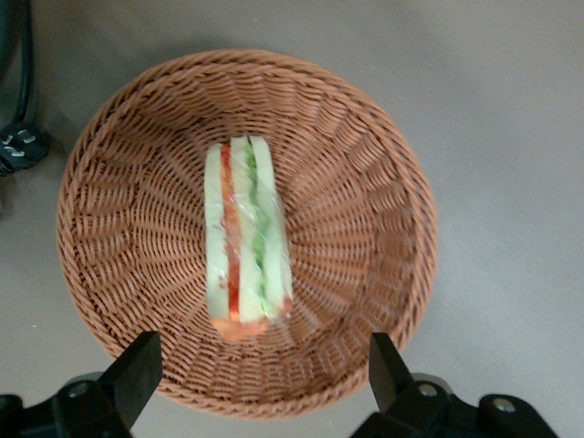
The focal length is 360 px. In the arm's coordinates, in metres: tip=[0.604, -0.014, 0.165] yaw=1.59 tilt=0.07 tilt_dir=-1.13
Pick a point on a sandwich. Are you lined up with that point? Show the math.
Sandwich: at (246, 240)
Spot straight below the gripper: (282, 284)
Offset right in the picture ≈ -0.022 m
Offset up in the picture ≈ 0.028 m
Picture right, in the arm's axes = (cos(yaw), sin(yaw)) = (cos(1.59), sin(1.59)) = (-0.019, 1.000)
Picture up, in the arm's axes = (-sin(yaw), cos(yaw)) = (-1.000, -0.019)
Move = offset right × picture right + offset up × picture up = -0.022 × (-0.019, 1.000) + 0.028 × (-1.000, -0.019) = (-0.028, -0.023) m
New position = tip + move = (0.604, -0.014) + (-0.028, -0.023) = (0.576, -0.037) m
Length of the move = √((-0.028)² + (-0.023)²) = 0.036 m
Lined up (within 0.02 m)? 0.036 ≥ 0.02, so no
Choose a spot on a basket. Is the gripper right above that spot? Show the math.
Basket: at (109, 229)
Spot straight below the gripper: (282, 284)
Offset right in the picture ≈ -0.156 m
Offset up in the picture ≈ 0.021 m
Picture right, in the arm's axes = (cos(yaw), sin(yaw)) = (cos(1.59), sin(1.59)) = (-0.019, 1.000)
Picture up, in the arm's axes = (-sin(yaw), cos(yaw)) = (-1.000, -0.019)
Move = offset right × picture right + offset up × picture up = -0.156 × (-0.019, 1.000) + 0.021 × (-1.000, -0.019) = (-0.018, -0.156) m
New position = tip + move = (0.604, -0.014) + (-0.018, -0.156) = (0.586, -0.170) m
Length of the move = √((-0.018)² + (-0.156)²) = 0.157 m
Lined up (within 0.02 m)? 0.157 ≥ 0.02, so no
